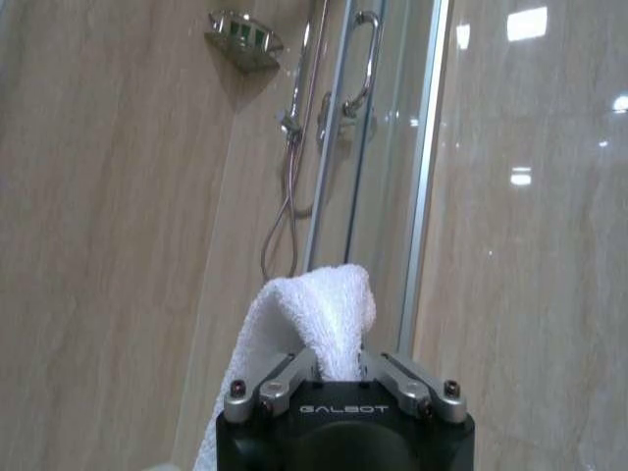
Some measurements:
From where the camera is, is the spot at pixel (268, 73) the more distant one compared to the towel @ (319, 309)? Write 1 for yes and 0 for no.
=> 1
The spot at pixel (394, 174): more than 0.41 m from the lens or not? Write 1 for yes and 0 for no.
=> 1
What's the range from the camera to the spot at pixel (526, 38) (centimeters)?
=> about 81.1 cm
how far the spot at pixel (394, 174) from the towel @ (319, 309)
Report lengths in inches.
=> about 30.8 in
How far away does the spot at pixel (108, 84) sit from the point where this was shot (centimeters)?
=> about 91.7 cm
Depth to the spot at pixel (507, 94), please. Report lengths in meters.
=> about 0.816 m
